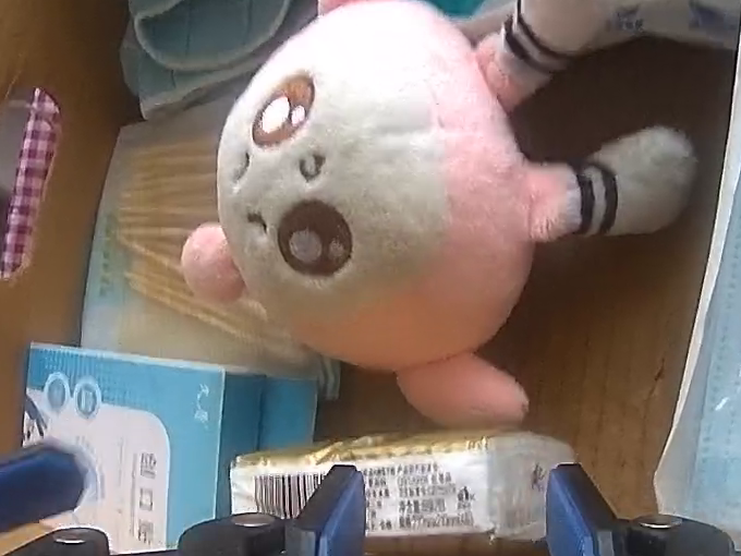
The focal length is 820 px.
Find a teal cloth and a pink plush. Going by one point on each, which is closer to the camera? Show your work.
Teal cloth: at (210, 1), depth: about 28.6 cm
Pink plush: at (386, 213), depth: about 17.7 cm
Comparison: 17.7 < 28.6
Answer: pink plush
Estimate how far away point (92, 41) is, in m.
0.29
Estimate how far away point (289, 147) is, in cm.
18.4
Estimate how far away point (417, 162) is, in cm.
17.7
